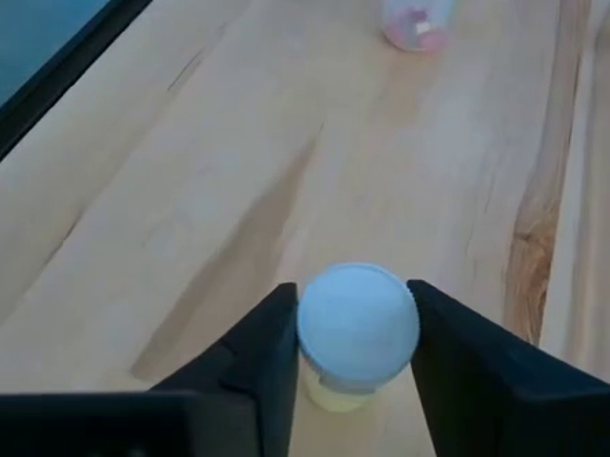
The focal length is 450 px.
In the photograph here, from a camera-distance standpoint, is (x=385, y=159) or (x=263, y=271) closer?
(x=263, y=271)

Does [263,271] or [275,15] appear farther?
[275,15]

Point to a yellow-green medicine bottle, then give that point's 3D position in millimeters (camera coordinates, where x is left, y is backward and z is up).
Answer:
(338, 387), at (-7, -92, -33)

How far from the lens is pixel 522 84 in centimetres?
21.0

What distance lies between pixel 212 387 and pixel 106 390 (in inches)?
4.21

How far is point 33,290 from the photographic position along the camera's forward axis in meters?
0.165

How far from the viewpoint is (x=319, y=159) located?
0.191 m

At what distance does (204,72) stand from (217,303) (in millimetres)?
121

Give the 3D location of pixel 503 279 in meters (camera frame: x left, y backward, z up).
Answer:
(-0.073, -0.162, -0.019)

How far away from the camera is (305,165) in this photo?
0.190 m

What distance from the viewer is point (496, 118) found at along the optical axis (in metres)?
0.200

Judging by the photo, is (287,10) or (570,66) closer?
(570,66)

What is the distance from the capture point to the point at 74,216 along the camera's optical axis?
7.08 inches

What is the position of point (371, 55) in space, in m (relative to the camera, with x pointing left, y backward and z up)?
(-0.034, -0.222, 0.087)

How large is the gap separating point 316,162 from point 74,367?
11.8 centimetres

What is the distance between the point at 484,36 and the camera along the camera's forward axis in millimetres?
227

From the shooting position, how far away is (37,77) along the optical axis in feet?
0.716

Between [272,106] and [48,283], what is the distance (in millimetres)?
118
